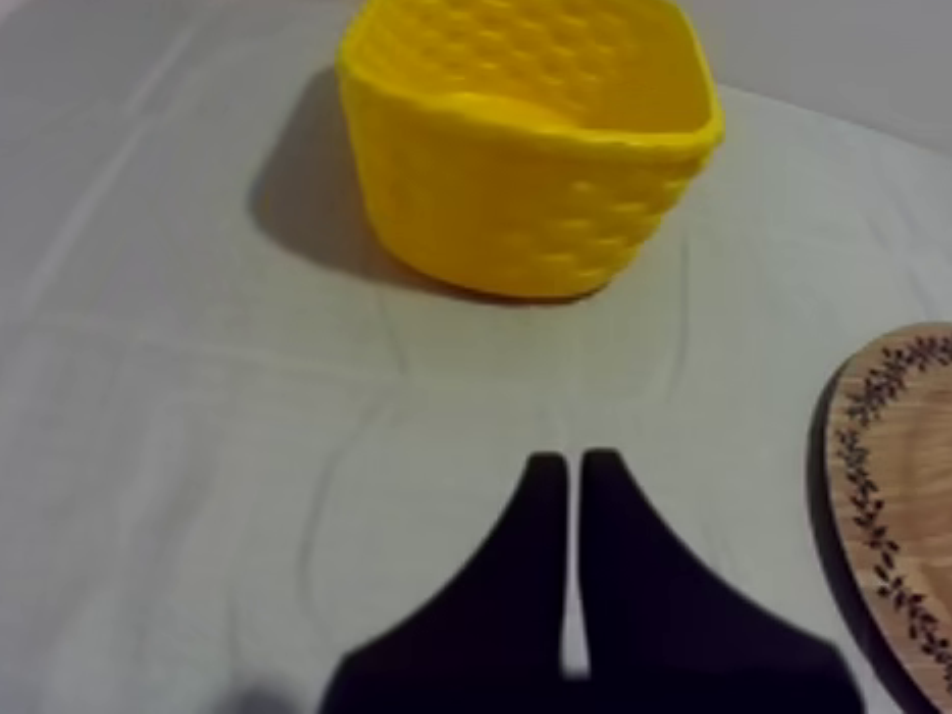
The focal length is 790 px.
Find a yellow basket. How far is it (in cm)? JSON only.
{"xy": [545, 100], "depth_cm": 53.3}
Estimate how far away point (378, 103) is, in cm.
32.2
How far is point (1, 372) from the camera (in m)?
0.298
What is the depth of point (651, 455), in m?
0.366
